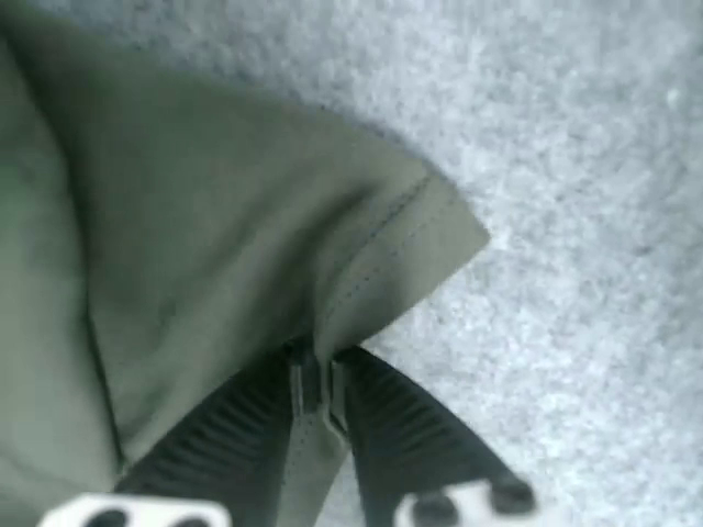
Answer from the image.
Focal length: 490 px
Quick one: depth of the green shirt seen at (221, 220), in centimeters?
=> Depth: 10.3 centimeters.
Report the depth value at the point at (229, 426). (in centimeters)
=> About 9.5 centimeters from the camera.
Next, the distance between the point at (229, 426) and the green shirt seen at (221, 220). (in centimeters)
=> Estimated: 4.1 centimeters.
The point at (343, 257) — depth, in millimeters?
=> Depth: 106 millimeters.
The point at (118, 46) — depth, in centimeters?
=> Roughly 9.2 centimeters.
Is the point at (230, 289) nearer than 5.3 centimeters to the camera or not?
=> No
